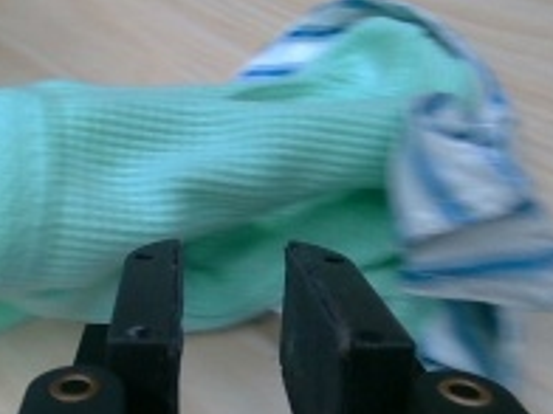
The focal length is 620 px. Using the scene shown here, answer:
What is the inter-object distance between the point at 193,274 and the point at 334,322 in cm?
9.9

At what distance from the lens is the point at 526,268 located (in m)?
0.142

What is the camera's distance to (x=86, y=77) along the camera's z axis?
0.232 m

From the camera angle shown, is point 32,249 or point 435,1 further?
point 435,1

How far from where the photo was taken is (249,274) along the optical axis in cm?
17.3

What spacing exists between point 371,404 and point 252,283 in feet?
0.332

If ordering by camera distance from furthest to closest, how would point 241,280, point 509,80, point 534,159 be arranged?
point 509,80 → point 534,159 → point 241,280

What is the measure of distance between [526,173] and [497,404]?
0.501ft

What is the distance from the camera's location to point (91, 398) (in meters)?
0.063

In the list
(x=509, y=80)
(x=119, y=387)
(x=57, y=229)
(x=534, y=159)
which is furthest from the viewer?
(x=509, y=80)

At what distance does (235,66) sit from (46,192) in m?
0.118

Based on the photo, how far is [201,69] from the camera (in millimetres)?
235

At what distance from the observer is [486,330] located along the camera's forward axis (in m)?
0.163

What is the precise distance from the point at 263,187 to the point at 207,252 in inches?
1.36

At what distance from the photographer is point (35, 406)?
2.41 inches

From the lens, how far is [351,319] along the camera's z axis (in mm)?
77

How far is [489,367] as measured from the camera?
15.6 cm

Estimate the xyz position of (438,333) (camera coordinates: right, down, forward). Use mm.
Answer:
(39, 32, 160)

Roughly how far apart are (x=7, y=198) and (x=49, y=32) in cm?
13.9

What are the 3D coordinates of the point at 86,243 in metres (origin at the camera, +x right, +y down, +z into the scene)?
(-0.045, 0.009, 0.140)

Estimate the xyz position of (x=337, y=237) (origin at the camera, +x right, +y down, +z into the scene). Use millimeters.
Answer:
(16, 9, 173)

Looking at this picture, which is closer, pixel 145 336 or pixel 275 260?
pixel 145 336

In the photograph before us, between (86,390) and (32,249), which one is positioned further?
(32,249)
